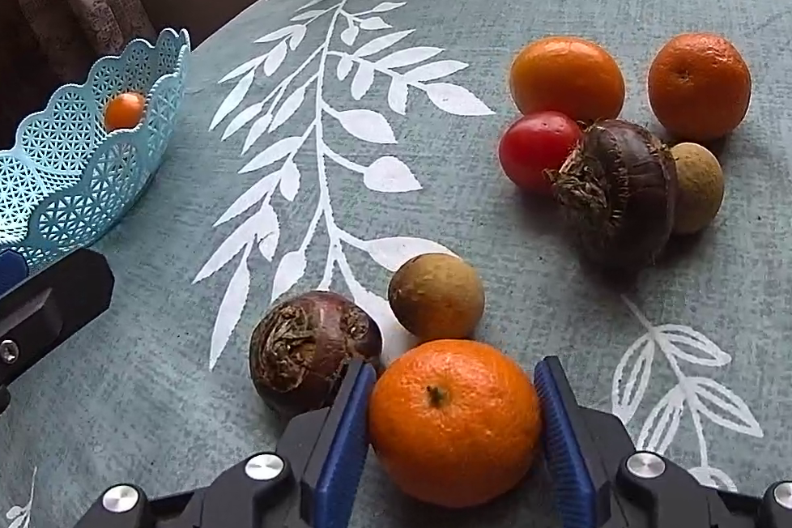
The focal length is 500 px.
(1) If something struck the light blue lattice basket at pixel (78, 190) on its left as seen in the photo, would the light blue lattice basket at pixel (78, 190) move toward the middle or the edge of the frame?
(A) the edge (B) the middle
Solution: B
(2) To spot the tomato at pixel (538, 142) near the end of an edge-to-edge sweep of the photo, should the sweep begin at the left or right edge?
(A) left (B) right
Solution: A
